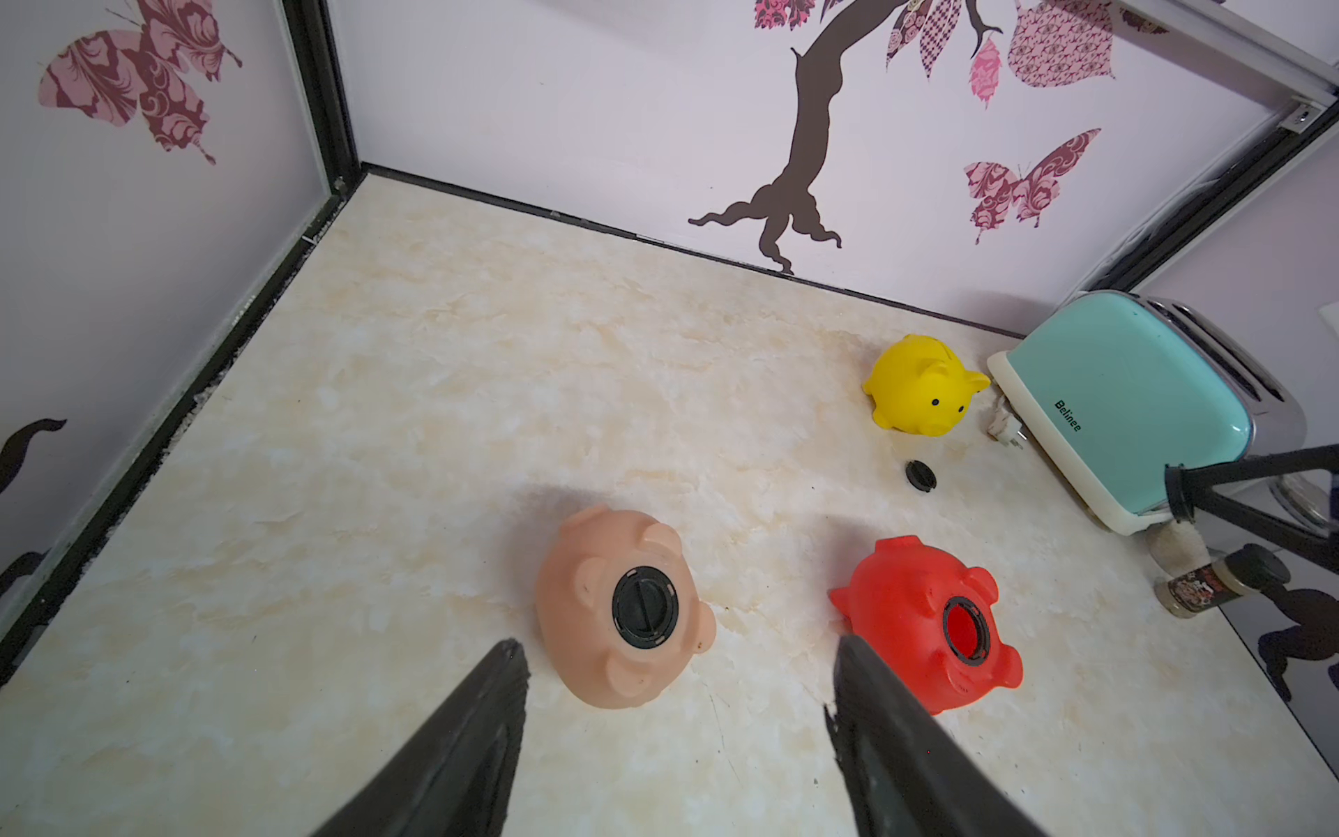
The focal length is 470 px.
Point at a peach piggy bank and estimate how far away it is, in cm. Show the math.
Location: (625, 620)
Opposite edges: (543, 638), (690, 572)
Size in pixels = √((690 - 543)² + (638 - 572)²) = 161 px
True size ≈ 9.7 cm
Depth = focal length · true size / size in pixels = 470 · 9.7 / 161 = 28.3 cm
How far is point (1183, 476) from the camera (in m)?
0.292
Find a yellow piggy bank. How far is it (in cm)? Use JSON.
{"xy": [923, 388], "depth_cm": 52.9}
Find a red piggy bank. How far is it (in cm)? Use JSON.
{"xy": [913, 602], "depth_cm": 34.5}
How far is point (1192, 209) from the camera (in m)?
0.713
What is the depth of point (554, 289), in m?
0.562
